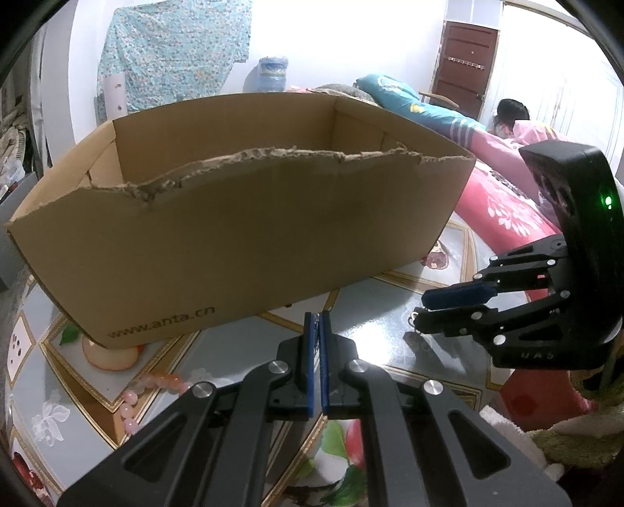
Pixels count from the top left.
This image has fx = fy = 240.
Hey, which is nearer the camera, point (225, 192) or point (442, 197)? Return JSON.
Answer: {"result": "point (225, 192)"}
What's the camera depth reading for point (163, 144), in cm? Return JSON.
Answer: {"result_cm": 21.3}
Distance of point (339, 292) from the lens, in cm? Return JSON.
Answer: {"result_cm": 18.0}
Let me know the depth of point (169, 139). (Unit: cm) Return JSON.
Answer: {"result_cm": 21.3}
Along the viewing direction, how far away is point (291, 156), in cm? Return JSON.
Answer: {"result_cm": 8.5}
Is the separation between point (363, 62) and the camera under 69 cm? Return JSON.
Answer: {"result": false}
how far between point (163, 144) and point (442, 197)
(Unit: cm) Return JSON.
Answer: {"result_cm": 28.9}
